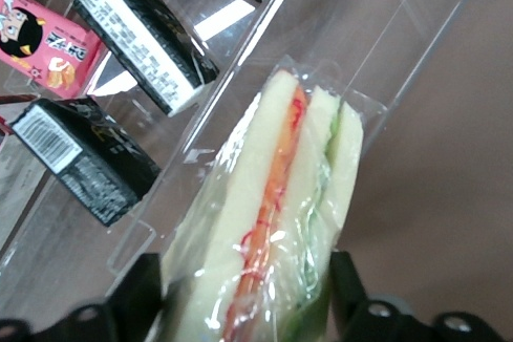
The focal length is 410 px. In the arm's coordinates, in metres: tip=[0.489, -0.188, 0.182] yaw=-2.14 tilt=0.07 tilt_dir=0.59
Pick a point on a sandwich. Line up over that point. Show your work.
Sandwich: at (244, 261)
Where the gripper would land: (248, 265)
Gap right in the picture ≈ 0.002 m
Gap up in the picture ≈ 0.013 m
Picture right, in the arm's axes = (cos(yaw), sin(yaw)) = (cos(-2.14), sin(-2.14)) = (-0.539, -0.842)
Picture up, in the arm's axes = (-sin(yaw), cos(yaw)) = (0.842, -0.539)
Move = gap right × picture right + gap up × picture up = 0.002 × (-0.539, -0.842) + 0.013 × (0.842, -0.539) = (0.010, -0.009) m
Goal = tip + move = (0.489, -0.188) + (0.010, -0.009) = (0.499, -0.197) m
Distance to move = √(0.010² + (-0.009)²) = 0.013 m
Already lined up (within 0.02 m)? 0.013 < 0.02, so yes
